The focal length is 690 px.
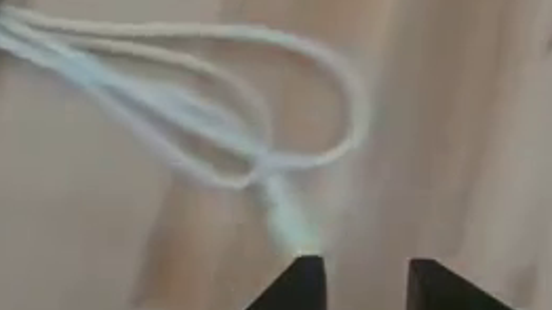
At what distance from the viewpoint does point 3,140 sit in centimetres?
16.2

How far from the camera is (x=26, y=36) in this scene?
6.47 inches

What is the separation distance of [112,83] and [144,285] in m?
0.05

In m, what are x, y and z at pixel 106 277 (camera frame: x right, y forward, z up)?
(-0.041, 0.165, -0.029)

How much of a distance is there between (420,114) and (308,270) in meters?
0.10

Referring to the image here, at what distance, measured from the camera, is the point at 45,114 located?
0.16 m

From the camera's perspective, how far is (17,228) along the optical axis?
6.33 inches

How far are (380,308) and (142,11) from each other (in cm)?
9.9

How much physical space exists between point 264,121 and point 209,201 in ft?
0.08

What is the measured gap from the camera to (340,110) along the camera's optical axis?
0.18 meters

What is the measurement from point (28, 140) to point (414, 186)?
100mm

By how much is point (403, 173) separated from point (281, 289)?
0.329 ft

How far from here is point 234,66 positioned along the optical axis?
176mm

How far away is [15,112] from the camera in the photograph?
0.16m

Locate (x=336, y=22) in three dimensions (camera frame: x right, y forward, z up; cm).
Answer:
(1.6, 18.4, 3.6)

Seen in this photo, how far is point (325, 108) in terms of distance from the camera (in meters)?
0.18

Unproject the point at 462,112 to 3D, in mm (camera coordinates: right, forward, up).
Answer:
(53, 191, 12)

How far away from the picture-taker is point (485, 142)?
19.2 centimetres
